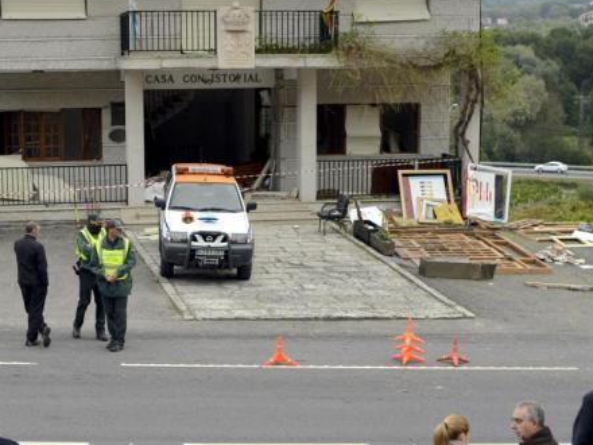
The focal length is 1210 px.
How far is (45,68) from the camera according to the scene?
1177 inches

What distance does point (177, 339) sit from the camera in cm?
1846

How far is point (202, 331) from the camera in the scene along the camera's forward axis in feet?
63.1

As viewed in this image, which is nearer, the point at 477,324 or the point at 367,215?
the point at 477,324

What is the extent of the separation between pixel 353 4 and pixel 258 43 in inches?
125

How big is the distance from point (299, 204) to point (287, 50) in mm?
3950

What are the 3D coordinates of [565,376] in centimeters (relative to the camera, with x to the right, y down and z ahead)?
(372, 215, 1725)

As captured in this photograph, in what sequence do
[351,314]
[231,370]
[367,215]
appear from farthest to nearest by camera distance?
[367,215], [351,314], [231,370]

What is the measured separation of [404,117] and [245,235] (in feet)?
41.5

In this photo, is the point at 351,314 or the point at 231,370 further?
the point at 351,314

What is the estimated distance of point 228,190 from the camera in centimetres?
2424

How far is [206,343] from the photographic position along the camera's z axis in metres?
18.3

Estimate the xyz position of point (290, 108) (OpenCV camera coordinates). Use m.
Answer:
(-0.18, -3.12, 33.22)

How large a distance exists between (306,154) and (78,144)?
6102 mm

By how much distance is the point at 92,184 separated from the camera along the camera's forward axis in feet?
103

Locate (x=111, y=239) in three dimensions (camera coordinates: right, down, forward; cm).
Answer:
(-265, 24, 1714)

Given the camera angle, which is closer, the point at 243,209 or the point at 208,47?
the point at 243,209

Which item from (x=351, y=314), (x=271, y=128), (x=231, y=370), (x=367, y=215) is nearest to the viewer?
(x=231, y=370)

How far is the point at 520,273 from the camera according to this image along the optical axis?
25403mm

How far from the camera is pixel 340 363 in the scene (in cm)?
1733

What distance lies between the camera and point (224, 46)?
97.0ft

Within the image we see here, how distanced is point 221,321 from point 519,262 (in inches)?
329

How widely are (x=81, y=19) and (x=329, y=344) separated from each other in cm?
1460
